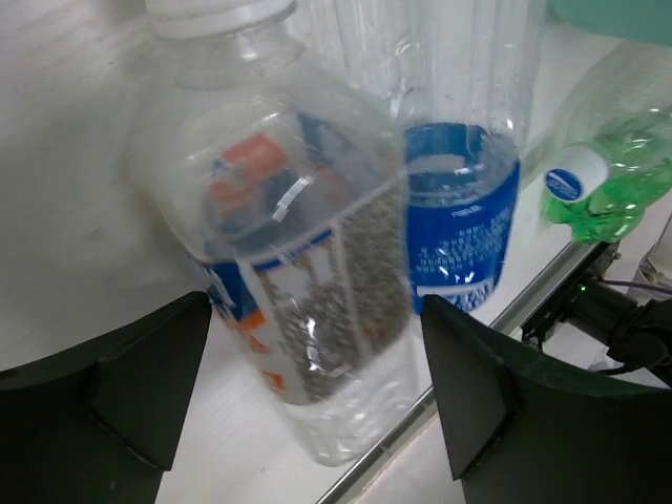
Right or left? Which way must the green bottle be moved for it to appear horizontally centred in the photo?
left
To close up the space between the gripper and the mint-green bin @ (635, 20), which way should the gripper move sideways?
right
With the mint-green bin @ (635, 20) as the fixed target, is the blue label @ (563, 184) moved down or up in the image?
up
